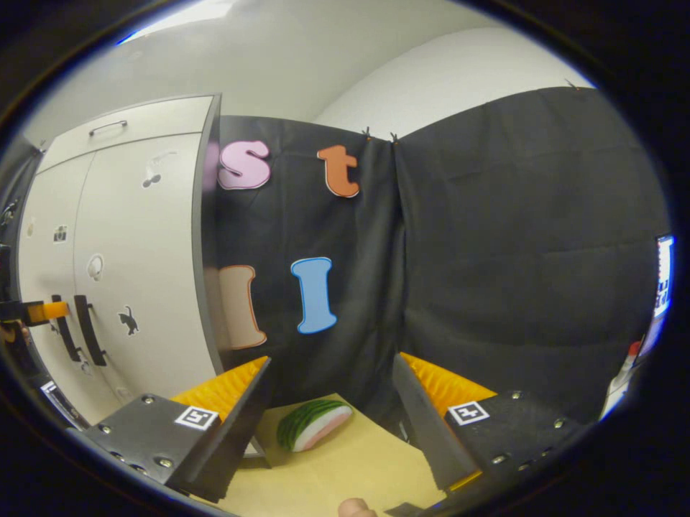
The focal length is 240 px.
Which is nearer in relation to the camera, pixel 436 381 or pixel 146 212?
pixel 436 381

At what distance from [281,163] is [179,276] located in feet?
2.14

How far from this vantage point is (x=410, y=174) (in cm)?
97.4

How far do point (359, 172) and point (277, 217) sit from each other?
440 millimetres

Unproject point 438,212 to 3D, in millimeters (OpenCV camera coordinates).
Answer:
(379, -213, 866)

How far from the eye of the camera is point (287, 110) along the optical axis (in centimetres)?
180.4

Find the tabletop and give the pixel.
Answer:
(336, 474)

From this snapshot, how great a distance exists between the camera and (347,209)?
907mm

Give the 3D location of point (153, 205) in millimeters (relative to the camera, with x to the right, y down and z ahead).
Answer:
(-318, -104, 279)

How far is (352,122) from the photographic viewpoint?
4.915 feet

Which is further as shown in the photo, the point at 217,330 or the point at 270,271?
the point at 270,271

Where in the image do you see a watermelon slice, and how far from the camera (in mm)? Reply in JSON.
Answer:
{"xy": [313, 424], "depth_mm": 503}

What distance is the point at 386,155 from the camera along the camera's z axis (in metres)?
1.03

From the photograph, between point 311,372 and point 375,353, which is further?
point 375,353

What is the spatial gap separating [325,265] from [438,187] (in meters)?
0.59

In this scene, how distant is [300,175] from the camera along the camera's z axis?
2.656ft

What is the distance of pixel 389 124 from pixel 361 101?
0.52 metres

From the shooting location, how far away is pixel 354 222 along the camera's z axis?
36.20 inches

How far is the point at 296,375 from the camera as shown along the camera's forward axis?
77.6 cm
